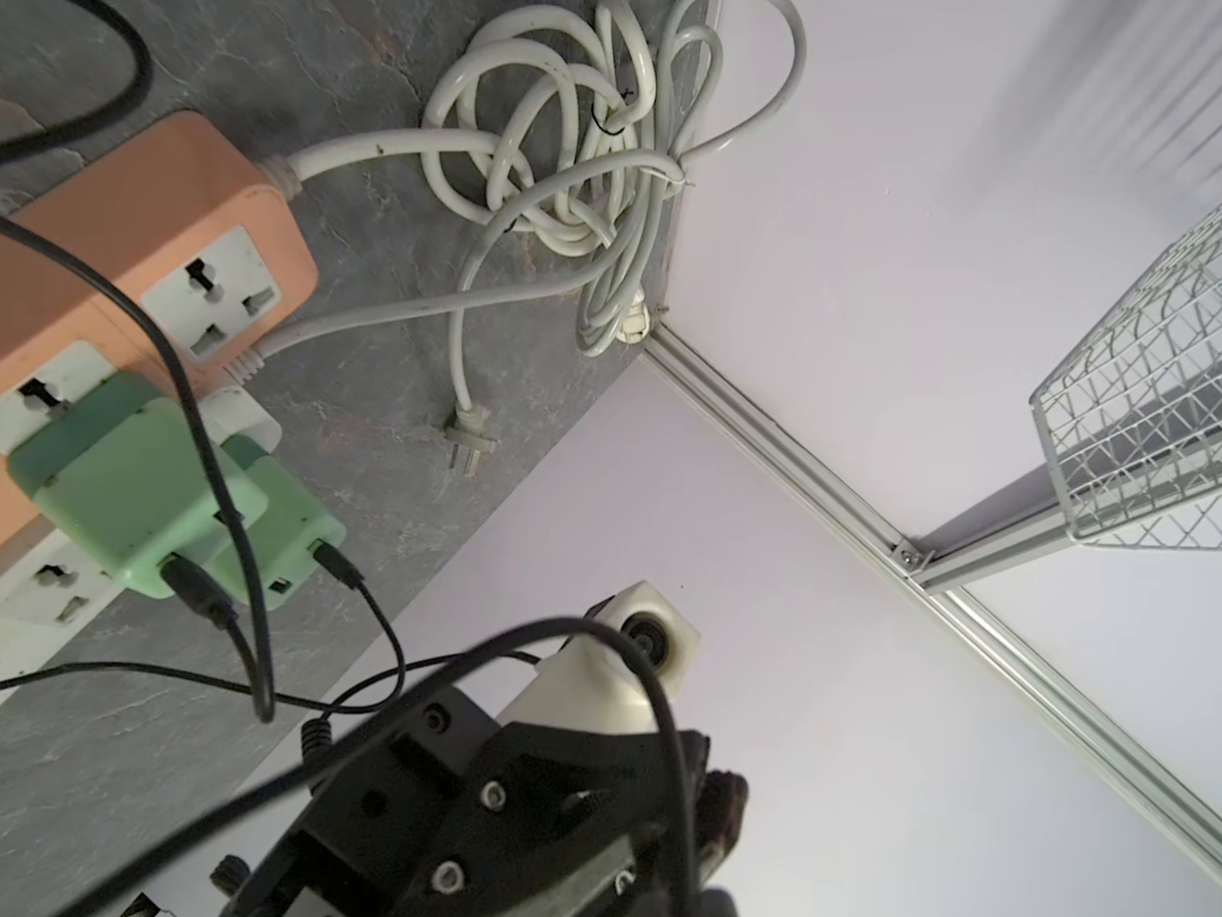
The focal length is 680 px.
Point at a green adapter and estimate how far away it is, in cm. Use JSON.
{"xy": [107, 470], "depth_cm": 18.1}
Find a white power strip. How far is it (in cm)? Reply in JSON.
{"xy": [27, 600], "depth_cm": 21.8}
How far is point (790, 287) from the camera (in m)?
0.585
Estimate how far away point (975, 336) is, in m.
0.495
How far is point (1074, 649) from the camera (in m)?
0.693
